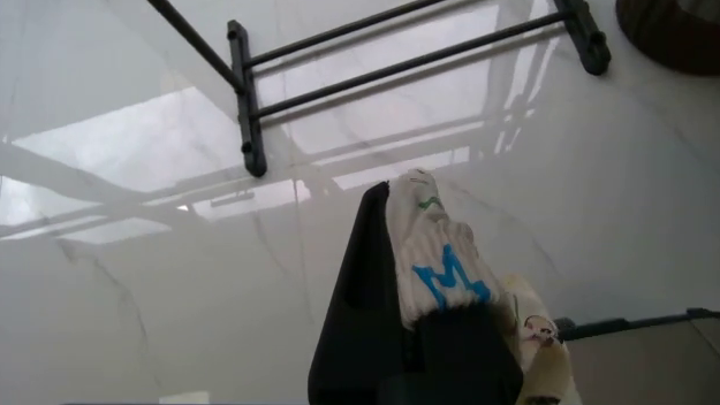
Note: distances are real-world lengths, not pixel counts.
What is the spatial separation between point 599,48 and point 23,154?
4.447 feet

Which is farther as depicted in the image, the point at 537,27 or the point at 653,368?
the point at 537,27

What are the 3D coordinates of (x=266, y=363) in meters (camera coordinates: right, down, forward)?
(-0.175, 0.298, 0.694)

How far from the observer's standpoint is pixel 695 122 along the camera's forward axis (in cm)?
67.0

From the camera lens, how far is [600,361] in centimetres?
39.6

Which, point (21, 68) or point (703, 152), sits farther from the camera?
point (21, 68)

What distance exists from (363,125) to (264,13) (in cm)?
41.8

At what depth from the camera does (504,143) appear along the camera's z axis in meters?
0.725

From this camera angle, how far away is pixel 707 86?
26.82 inches

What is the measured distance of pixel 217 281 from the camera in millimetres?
760

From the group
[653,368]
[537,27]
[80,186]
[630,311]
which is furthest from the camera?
[80,186]

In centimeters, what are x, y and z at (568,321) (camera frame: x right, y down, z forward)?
(30.9, 17.7, 55.6)

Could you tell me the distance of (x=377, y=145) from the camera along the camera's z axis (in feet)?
2.539

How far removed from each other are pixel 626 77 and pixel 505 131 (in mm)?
249

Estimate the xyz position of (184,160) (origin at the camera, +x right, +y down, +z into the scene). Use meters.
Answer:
(-0.404, -0.097, 0.854)

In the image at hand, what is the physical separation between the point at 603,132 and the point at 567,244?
8.89 inches

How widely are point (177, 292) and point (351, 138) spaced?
0.483m

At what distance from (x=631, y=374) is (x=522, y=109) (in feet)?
1.653

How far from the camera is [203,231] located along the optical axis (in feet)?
2.613

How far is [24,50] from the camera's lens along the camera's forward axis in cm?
105.5

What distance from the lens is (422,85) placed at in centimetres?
79.1

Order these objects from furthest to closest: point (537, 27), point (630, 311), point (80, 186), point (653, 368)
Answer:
1. point (80, 186)
2. point (537, 27)
3. point (630, 311)
4. point (653, 368)
